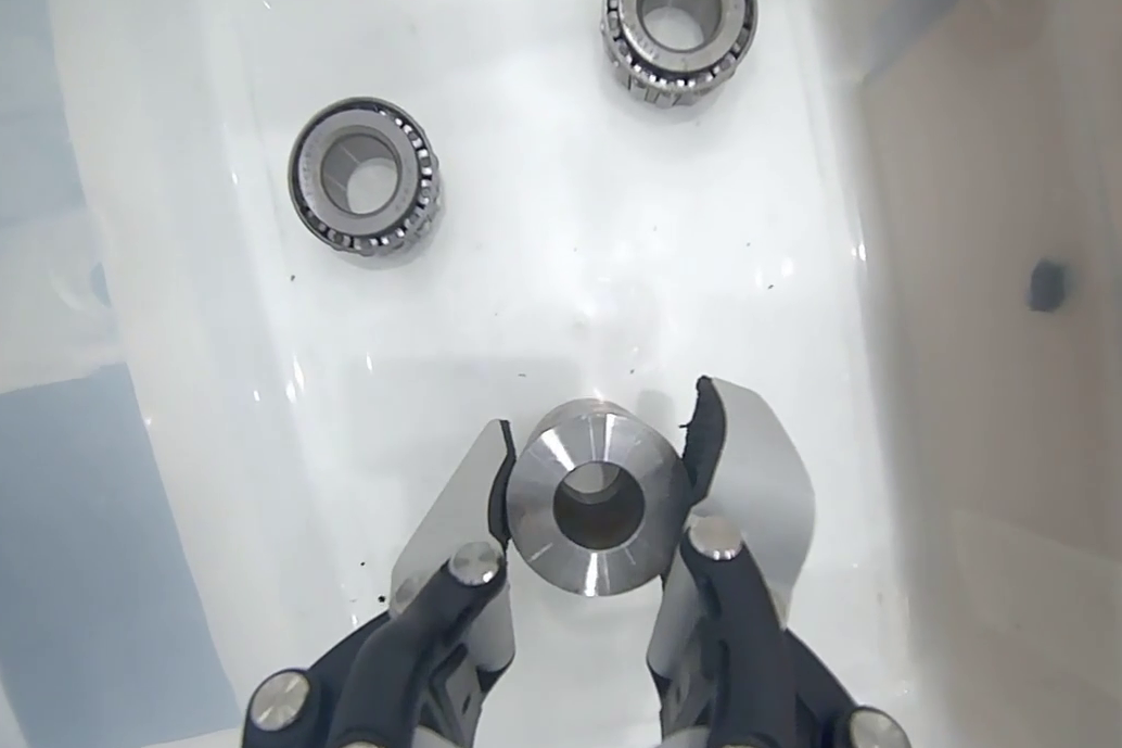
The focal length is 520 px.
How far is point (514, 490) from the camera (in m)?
0.109
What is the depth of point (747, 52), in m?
0.124
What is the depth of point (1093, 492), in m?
0.095
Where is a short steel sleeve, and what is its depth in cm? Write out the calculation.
Location: (596, 509)
Edges: (564, 589), (628, 413)
Span in pixels = sqrt((628 - 564)^2 + (589 - 413)^2) = 187 px
Real span: about 3.9 cm
Distance = focal length * real span / span in pixels = 520 * 3.9 / 187 = 10.8 cm
